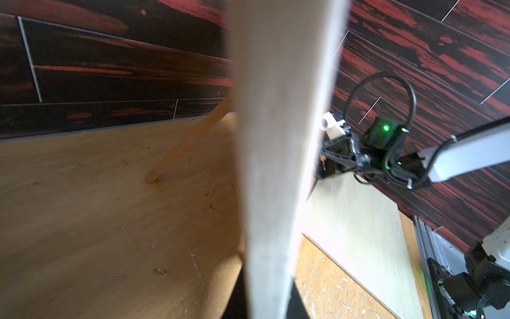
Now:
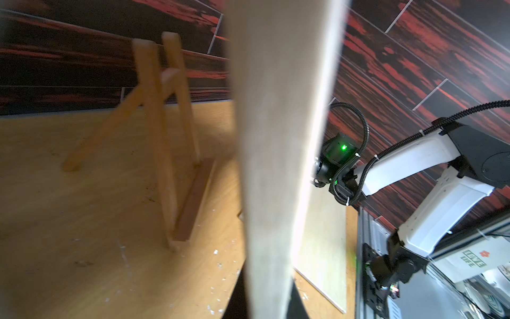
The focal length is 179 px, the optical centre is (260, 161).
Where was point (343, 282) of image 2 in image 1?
[416, 303]
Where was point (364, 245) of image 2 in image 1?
[429, 260]
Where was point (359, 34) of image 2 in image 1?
[408, 27]
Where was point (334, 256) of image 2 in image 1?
[400, 272]
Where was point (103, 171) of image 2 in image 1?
[167, 179]
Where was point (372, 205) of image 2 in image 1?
[429, 213]
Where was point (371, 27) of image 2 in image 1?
[423, 17]
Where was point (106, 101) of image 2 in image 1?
[163, 113]
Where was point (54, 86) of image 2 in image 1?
[125, 101]
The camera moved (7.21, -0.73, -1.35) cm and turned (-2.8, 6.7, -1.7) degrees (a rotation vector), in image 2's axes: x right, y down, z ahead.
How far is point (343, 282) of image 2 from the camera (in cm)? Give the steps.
Same point in image 1: (416, 303)
Lens distortion: small, but non-square pixels can throw off triangulation
Depth ≈ 44.2 cm
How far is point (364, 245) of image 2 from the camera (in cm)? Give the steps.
Same point in image 1: (429, 260)
Lens distortion: small, but non-square pixels can throw off triangulation
Depth ≈ 58.5 cm
